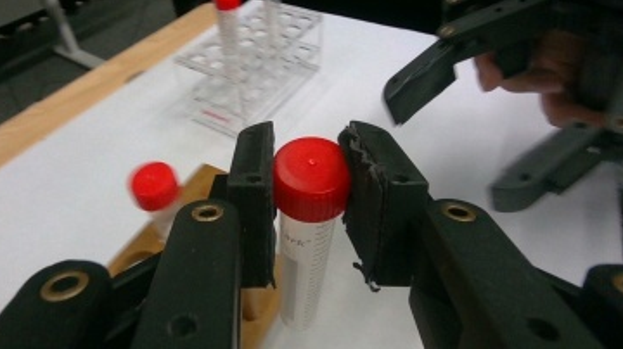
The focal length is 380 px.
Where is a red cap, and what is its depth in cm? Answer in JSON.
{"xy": [154, 184], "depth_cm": 16.3}
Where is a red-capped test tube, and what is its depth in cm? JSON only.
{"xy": [312, 180], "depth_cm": 8.4}
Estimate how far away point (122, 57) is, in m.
0.548
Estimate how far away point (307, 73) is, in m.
0.461
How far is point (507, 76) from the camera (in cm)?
21.0
